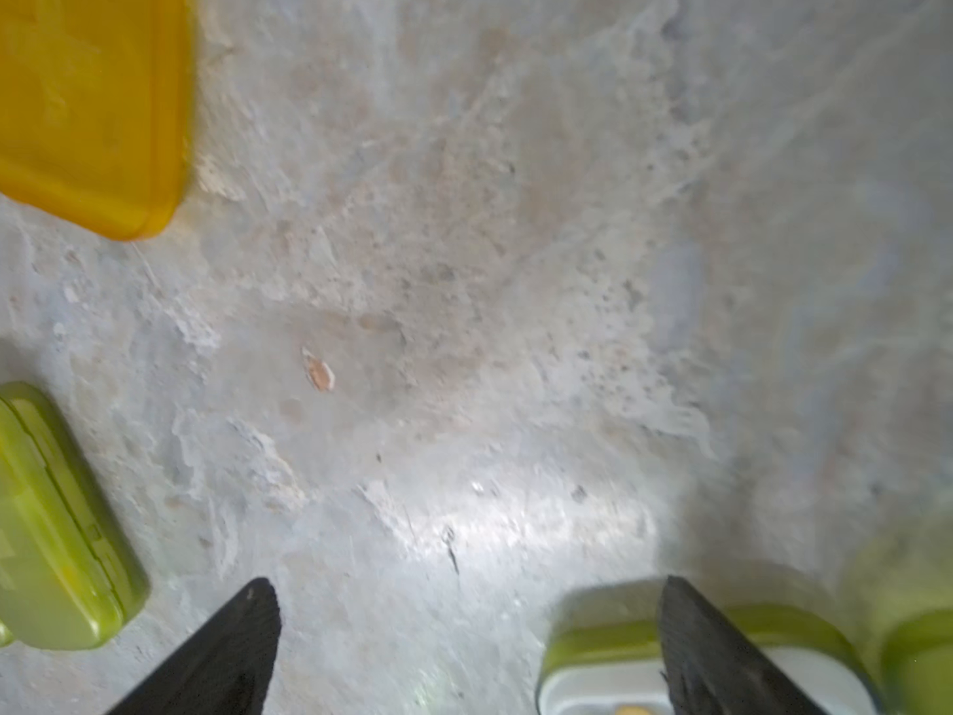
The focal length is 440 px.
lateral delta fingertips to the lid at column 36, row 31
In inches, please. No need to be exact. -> 4 inches left.
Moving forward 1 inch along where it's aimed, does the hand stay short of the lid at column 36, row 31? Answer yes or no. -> Yes.
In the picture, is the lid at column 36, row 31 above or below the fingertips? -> Above.
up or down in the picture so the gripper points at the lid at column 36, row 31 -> Up.
